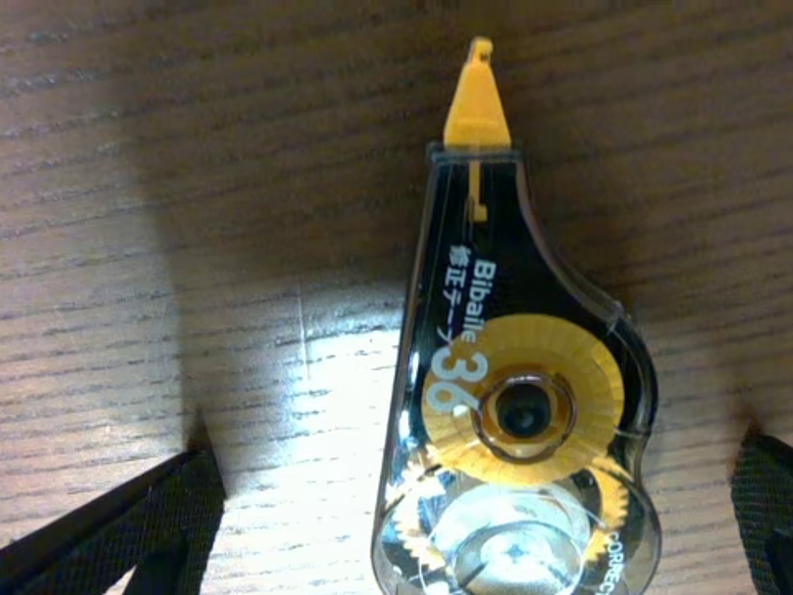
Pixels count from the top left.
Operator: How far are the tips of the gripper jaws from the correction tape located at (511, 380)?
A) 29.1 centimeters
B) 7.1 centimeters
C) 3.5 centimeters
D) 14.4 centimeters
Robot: C)
